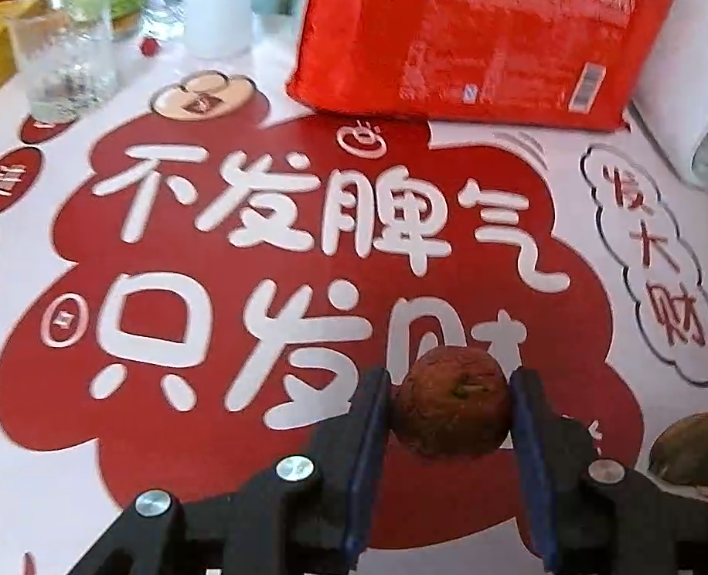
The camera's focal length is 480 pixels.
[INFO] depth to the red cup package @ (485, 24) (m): 0.26
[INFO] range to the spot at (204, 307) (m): 0.22
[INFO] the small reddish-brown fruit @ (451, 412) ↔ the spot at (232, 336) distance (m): 0.13
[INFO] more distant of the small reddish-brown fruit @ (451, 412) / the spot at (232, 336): spot at (232, 336)
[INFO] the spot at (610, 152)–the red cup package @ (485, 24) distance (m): 0.17
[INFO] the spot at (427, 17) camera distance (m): 0.26
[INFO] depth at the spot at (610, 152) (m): 0.35
